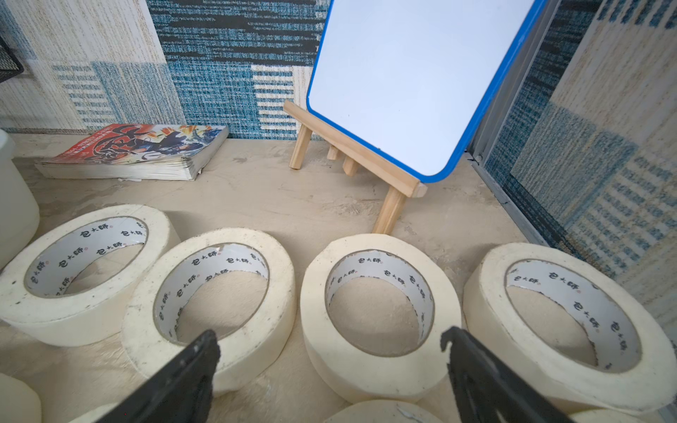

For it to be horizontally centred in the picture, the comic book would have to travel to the right.
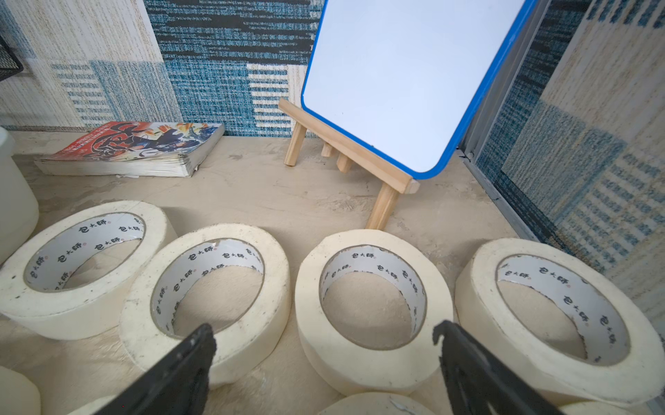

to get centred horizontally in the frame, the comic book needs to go right.
